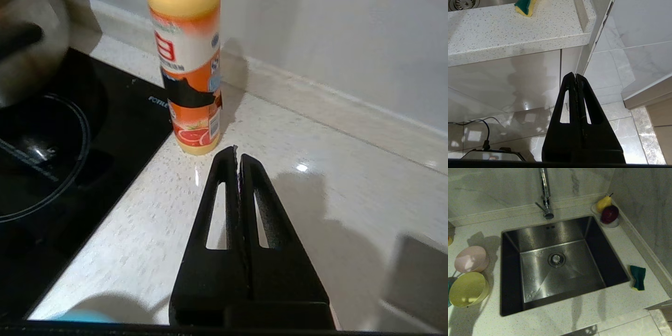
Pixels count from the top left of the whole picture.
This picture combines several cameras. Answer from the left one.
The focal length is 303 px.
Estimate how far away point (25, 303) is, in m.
0.28
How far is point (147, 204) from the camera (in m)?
0.34
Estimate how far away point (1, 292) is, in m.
0.29
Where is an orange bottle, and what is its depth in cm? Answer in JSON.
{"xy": [189, 79], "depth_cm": 25.1}
